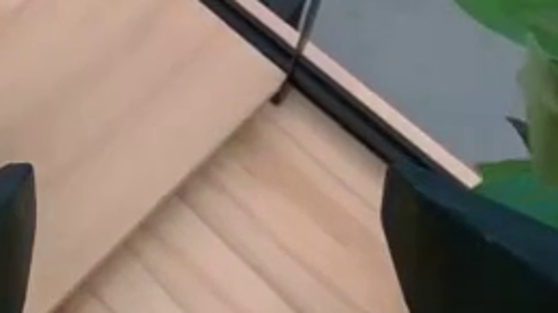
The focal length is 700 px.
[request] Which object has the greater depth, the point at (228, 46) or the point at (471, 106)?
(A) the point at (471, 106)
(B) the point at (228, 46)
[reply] (A) the point at (471, 106)
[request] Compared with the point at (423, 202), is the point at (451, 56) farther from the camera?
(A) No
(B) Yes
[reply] (B) Yes
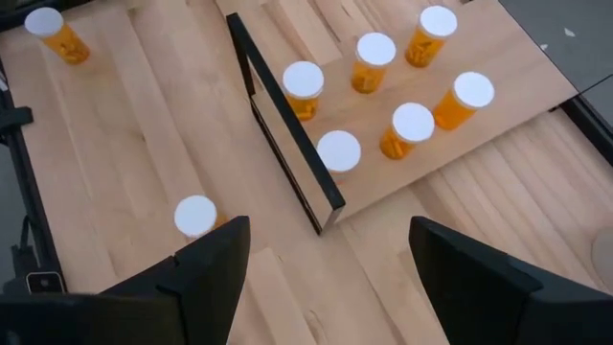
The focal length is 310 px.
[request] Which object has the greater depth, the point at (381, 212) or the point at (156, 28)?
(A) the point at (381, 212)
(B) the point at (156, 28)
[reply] (B) the point at (156, 28)
